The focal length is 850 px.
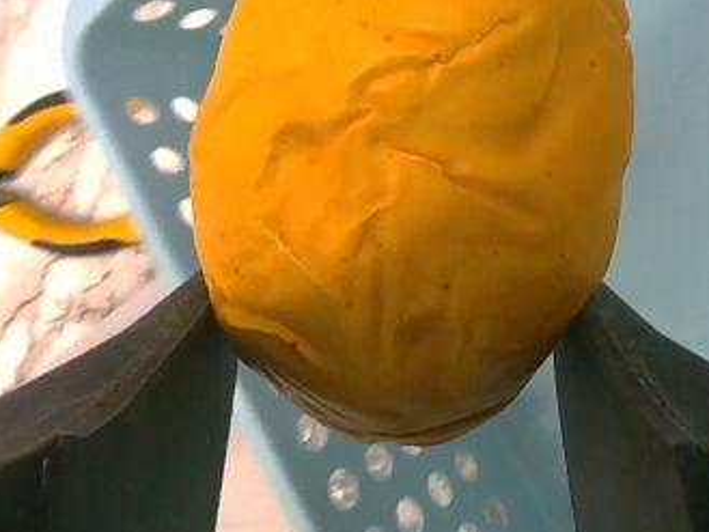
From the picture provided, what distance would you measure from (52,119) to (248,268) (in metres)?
0.234

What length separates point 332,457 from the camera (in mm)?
203

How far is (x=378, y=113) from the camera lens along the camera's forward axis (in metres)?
0.098

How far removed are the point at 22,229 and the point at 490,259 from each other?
26.7cm

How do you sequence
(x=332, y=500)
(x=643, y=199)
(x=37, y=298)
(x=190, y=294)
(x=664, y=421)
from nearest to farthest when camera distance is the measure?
(x=664, y=421) → (x=190, y=294) → (x=332, y=500) → (x=643, y=199) → (x=37, y=298)

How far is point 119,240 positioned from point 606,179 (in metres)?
0.229

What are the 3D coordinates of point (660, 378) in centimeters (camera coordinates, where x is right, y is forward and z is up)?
(3.3, 9.1, -1.2)

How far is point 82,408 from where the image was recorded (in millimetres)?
90

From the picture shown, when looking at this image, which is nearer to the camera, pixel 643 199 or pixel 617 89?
pixel 617 89

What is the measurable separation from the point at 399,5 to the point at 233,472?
238 mm

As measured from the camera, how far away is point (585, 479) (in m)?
0.115

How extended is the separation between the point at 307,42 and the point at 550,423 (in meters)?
0.175

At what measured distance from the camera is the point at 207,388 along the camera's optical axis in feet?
0.392

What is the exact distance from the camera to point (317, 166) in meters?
0.101

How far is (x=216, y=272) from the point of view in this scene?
0.380ft

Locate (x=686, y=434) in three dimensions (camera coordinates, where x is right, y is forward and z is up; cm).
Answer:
(3.0, 7.5, -1.5)

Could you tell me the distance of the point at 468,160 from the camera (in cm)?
9.9

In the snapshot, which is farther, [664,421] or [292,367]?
[292,367]

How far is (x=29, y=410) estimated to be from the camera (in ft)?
0.296

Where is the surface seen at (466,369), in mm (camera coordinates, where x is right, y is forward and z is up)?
(15, 112, -13)

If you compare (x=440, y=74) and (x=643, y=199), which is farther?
(x=643, y=199)

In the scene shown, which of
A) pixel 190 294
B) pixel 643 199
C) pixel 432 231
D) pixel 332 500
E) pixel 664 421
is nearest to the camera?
pixel 664 421

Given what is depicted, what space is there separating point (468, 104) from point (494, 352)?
0.111ft
